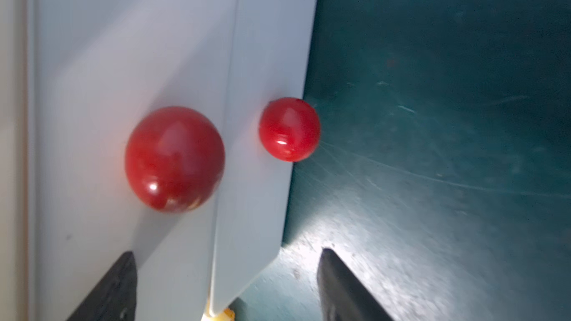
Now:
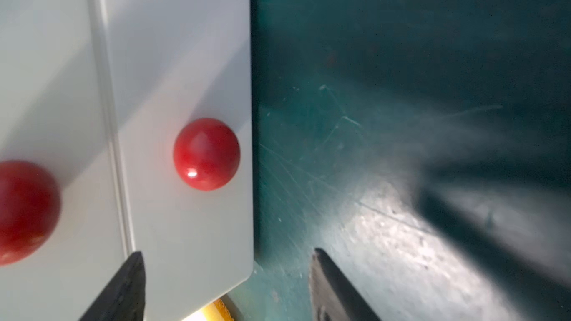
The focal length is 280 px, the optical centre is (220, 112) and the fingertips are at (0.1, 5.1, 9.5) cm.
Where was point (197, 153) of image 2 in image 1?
[289, 126]
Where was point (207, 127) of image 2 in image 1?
[295, 105]
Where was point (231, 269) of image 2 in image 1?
[263, 250]
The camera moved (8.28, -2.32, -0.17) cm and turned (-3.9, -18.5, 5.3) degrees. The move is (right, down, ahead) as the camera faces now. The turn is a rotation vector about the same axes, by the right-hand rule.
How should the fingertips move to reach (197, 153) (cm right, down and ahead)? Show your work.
In image 1: (289, 126)
Lens distortion: small
Corrected for the turn = (289, 126) rotated by (3.9, 18.5, -5.3) degrees = (397, 95)
Disparity in x = 397 - 197 = 200 px
Pixels from centre = 397 - 220 = 177 px
Depth = (focal length * move right - pixels from centre * move ahead) / disparity = (280 * 8.28 - 177 * (-0.17)) / 200 = (2318.4 - (-30.09)) / 200 = 2348.49 / 200 = 11.7 cm
Right of the camera = (x - centre x) * depth / focal length = (197 - 220) * 11.7 / 280 = -1.0 cm
Down from the camera = (y - centre y) * depth / focal length = (153 - 112) * 11.7 / 280 = 1.7 cm
From the fingertips = (right, down, depth) - fingertips = (-1.0, 1.7, 11.7) - (0.1, 5.1, 9.5) = (-1.1, -3.4, 2.2) cm
Between the fingers? no
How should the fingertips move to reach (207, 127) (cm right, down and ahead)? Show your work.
In image 1: (295, 105)
Lens distortion: small
Corrected for the turn = (295, 105) rotated by (3.9, 18.5, -5.3) degrees = (404, 70)
Disparity in x = 404 - 207 = 197 px
Pixels from centre = 404 - 220 = 184 px
Depth = (focal length * move right - pixels from centre * move ahead) / disparity = (280 * 8.28 - 184 * (-0.17)) / 197 = (2318.4 - (-31.28)) / 197 = 2349.68 / 197 = 11.9 cm
Right of the camera = (x - centre x) * depth / focal length = (207 - 220) * 11.9 / 280 = -0.6 cm
Down from the camera = (y - centre y) * depth / focal length = (127 - 112) * 11.9 / 280 = 0.6 cm
From the fingertips = (right, down, depth) - fingertips = (-0.6, 0.6, 11.9) - (0.1, 5.1, 9.5) = (-0.7, -4.5, 2.4) cm
Between the fingers? no
